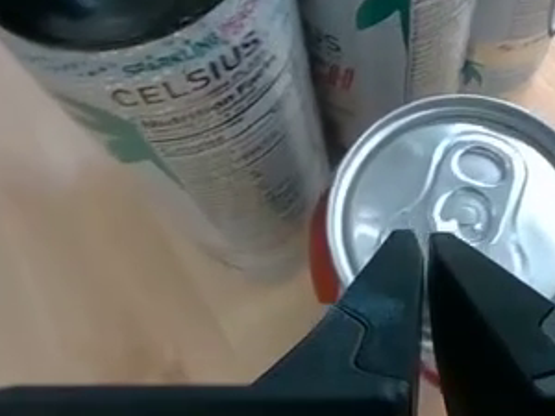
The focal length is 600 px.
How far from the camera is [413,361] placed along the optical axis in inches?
2.55

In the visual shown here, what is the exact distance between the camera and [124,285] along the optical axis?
0.302m

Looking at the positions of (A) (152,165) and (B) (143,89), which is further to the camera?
(A) (152,165)

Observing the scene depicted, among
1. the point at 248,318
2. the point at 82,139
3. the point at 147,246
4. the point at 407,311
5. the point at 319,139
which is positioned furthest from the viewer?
the point at 82,139

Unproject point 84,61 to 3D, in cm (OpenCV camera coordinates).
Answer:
(-3.1, -2.4, 10.4)

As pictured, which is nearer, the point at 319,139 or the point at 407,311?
the point at 407,311

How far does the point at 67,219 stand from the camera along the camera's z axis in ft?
1.046

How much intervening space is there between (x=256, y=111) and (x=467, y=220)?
0.166ft

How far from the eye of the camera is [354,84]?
0.177 m

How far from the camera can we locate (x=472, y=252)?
9.2cm

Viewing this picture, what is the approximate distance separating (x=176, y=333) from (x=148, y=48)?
8.10 inches

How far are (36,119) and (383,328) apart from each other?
31.3cm

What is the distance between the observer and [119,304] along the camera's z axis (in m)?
0.299

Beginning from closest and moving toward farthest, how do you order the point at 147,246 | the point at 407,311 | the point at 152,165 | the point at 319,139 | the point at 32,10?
the point at 407,311, the point at 32,10, the point at 152,165, the point at 319,139, the point at 147,246

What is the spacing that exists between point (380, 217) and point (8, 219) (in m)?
0.255

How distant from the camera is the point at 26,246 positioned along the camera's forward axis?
0.318m

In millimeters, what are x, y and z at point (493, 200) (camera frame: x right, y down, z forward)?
(43, -1, 115)

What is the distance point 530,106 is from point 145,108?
0.628 feet

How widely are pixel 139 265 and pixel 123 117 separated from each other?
19.3 cm

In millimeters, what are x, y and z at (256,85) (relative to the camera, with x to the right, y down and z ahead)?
(-4, -25, 124)

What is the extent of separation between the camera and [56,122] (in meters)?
0.340

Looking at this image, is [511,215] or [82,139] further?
[82,139]

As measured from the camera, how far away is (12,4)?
109 millimetres
